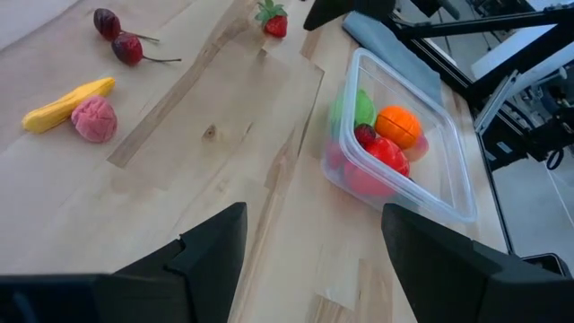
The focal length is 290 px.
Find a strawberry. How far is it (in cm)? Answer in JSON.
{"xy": [272, 16], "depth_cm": 34.9}
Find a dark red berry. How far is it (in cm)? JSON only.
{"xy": [126, 45], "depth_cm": 22.8}
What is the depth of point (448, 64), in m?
0.664
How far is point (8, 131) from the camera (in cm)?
17.3
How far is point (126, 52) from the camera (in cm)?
22.8
